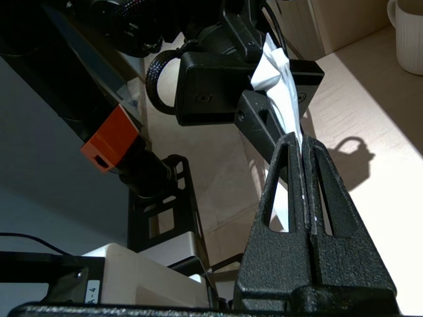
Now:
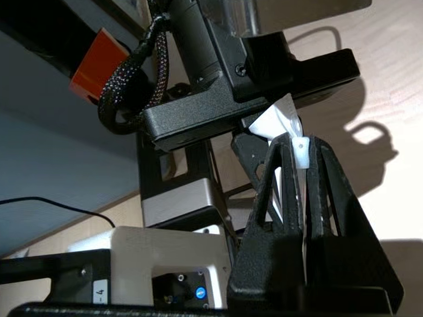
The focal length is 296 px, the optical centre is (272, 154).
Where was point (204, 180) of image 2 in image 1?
[189, 233]
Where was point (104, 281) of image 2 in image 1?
[97, 282]
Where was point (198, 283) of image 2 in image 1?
out of view
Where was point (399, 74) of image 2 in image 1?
[340, 124]
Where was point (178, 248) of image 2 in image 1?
[161, 279]
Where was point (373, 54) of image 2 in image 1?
[320, 113]
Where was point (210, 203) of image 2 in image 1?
[193, 254]
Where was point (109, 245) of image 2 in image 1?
[104, 255]
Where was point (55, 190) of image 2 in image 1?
hidden
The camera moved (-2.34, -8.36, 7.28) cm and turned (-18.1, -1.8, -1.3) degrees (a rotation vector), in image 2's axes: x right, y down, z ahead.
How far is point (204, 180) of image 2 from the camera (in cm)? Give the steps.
Match in image 1: (189, 233)
Lens distortion: small
With the camera's turn undone = (189, 233) rotated by (18.1, 1.8, 1.3) degrees = (201, 136)
Parallax in y = 136 - 180 = -44 px
Pixels from centre = 136 - 154 = -18 px
Depth = (focal length * move down - pixels from centre * move ahead) / parallax = (296 * (-8.36) - (-18) * 7.28) / (-44) = (-2474.56 - (-131.04)) / (-44) = -2343.52 / (-44) = 53.3 cm
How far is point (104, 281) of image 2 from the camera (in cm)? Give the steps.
Match in image 1: (97, 282)
Lens distortion: small
With the camera's turn undone = (97, 282) rotated by (18.1, 1.8, 1.3) degrees = (120, 177)
Parallax in y = 177 - 281 = -104 px
Pixels from centre = 177 - 154 = 23 px
Depth = (focal length * move down - pixels from centre * move ahead) / parallax = (296 * (-8.36) - 23 * 7.28) / (-104) = (-2474.56 - 167.44) / (-104) = -2642 / (-104) = 25.4 cm
